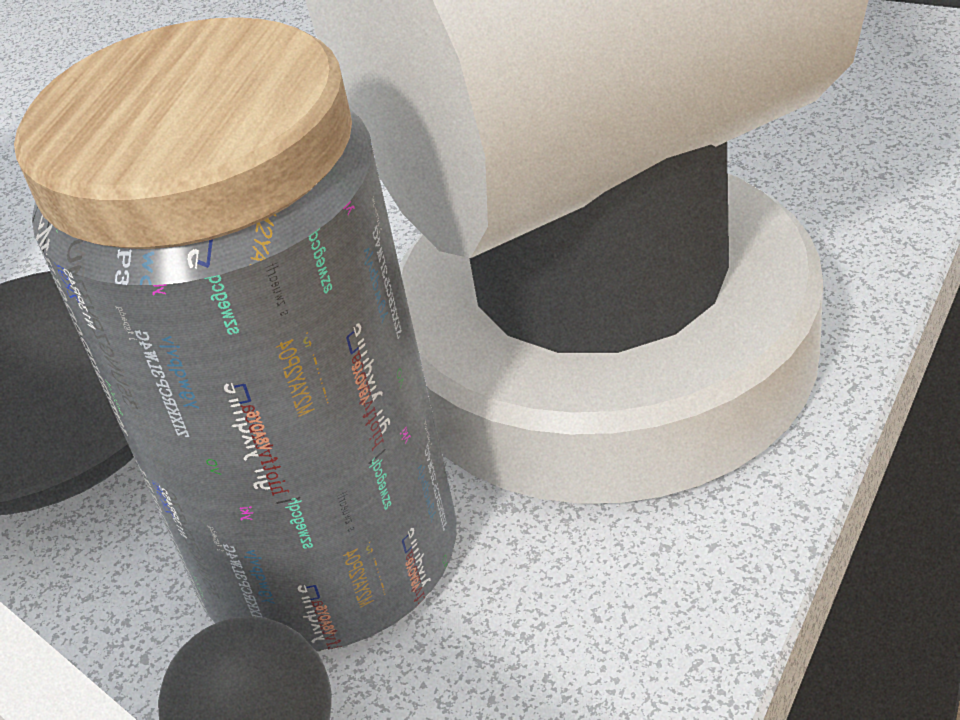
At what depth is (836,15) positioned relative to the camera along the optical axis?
30.9 centimetres

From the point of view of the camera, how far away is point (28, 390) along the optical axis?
0.429 meters

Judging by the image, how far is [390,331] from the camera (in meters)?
0.294

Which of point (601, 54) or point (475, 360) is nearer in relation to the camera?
point (601, 54)

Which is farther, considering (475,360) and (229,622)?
(475,360)

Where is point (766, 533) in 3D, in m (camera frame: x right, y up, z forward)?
(0.076, -0.046, 0.349)

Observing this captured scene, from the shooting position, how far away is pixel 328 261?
0.267 metres

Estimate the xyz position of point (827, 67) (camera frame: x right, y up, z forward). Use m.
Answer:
(0.085, 0.071, 0.322)

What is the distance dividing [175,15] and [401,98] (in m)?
0.356

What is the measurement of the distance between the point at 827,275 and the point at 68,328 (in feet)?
0.816

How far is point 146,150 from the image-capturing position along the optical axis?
253mm

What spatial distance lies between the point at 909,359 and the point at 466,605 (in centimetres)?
15.3

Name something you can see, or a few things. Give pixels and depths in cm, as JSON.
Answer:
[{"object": "jar", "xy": [247, 318], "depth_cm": 26.3}]

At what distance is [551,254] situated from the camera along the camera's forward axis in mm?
338

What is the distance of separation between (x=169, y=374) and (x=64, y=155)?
4.8 centimetres

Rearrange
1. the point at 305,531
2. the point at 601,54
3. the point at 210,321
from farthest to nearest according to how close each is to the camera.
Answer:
the point at 305,531, the point at 601,54, the point at 210,321

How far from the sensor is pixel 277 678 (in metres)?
0.293

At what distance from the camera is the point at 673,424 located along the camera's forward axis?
342 millimetres
